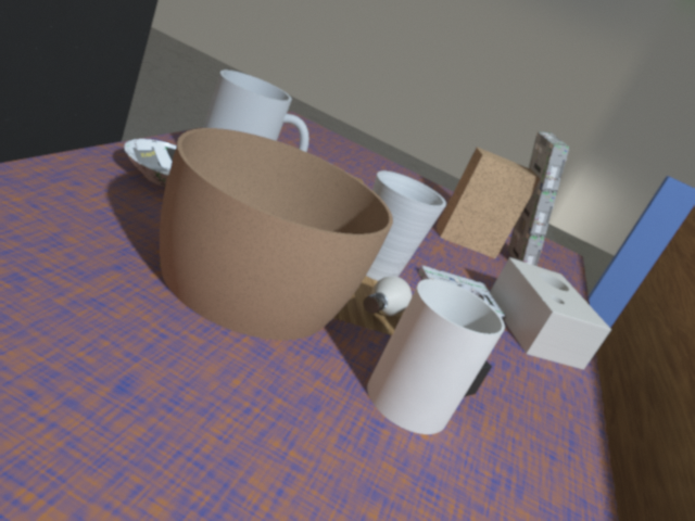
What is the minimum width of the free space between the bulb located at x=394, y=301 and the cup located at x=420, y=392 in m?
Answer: 0.064
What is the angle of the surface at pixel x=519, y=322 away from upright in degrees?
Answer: 0
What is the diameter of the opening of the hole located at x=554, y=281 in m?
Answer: 0.037
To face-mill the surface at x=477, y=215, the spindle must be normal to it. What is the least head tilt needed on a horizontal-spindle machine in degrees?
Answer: 0
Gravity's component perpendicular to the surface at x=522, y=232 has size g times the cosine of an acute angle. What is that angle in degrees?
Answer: 74
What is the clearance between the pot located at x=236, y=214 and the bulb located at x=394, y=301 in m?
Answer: 0.020
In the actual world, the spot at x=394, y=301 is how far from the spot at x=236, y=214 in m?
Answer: 0.201
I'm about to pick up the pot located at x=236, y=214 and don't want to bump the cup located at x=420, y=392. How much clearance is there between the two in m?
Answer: 0.044
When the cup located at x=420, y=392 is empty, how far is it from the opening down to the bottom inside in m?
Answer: 0.088
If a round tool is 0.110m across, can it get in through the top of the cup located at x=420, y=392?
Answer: No
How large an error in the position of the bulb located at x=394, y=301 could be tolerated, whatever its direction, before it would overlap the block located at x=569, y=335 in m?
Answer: 0.144
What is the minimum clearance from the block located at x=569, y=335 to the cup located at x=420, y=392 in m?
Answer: 0.178
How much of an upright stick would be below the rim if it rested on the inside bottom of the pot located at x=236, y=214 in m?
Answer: 0.102
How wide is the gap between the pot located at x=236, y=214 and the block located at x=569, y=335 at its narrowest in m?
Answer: 0.209
